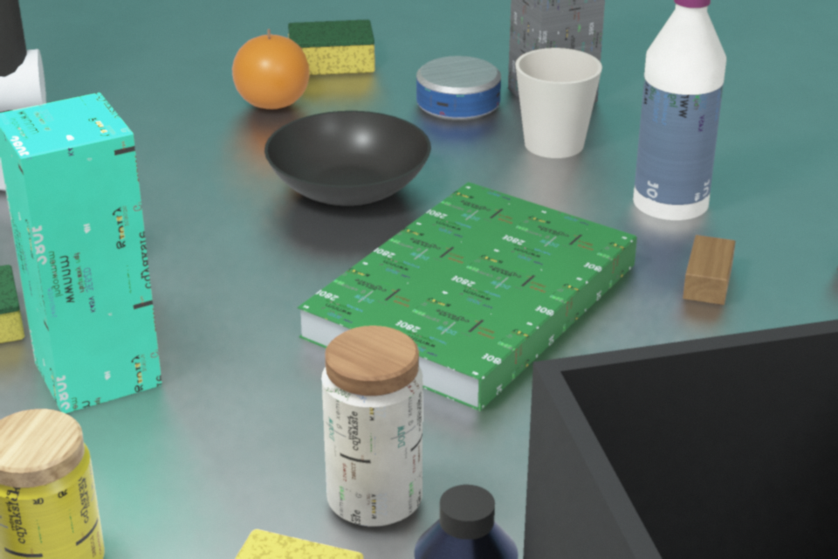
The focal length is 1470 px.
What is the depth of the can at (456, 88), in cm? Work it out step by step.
True size ≈ 8.3 cm
Opposite edges: (416, 88), (500, 88)
Size in pixels = 500 - 416 = 84 px
Distance = focal length * true size / size in pixels = 1470 * 8.3 / 84 = 145.3 cm
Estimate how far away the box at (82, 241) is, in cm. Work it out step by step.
True size ≈ 21.9 cm
Opposite edges: (59, 101), (109, 400)
Size in pixels = sqrt((109 - 59)^2 + (400 - 101)^2) = 303 px
Distance = focal length * true size / size in pixels = 1470 * 21.9 / 303 = 106.2 cm
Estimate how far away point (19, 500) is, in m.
0.855
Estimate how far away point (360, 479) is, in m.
0.927
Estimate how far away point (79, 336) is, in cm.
103.0
